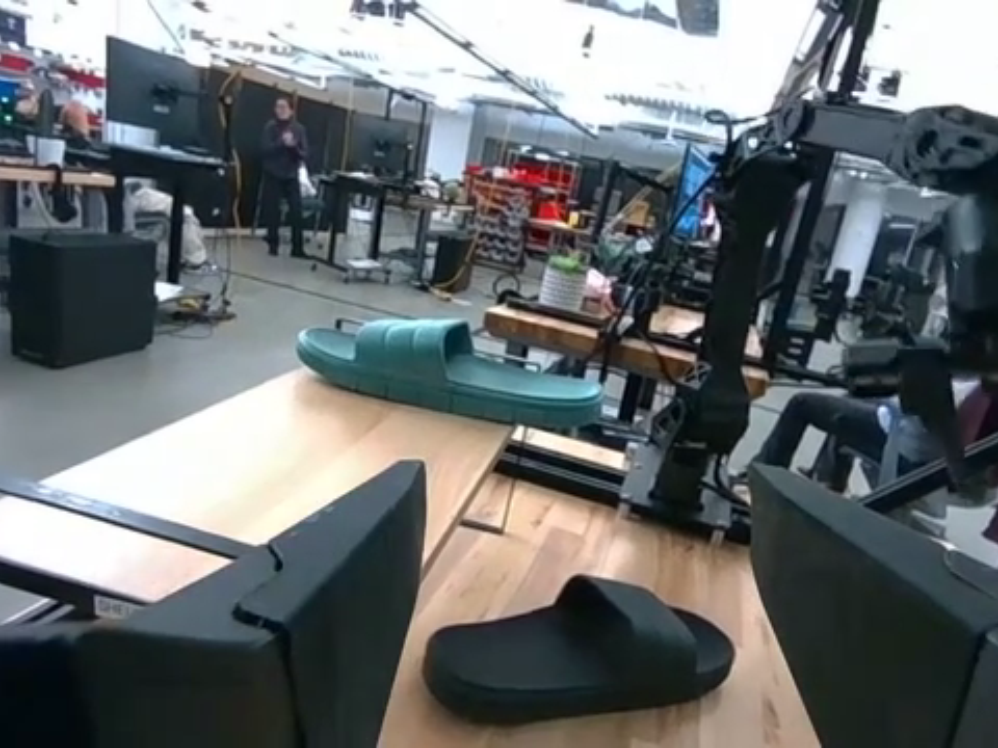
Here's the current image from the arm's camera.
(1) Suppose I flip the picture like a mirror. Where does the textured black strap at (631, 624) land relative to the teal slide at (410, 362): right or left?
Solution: left
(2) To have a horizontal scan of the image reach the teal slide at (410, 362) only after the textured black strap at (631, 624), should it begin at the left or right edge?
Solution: right
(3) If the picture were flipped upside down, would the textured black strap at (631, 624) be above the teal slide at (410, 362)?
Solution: yes
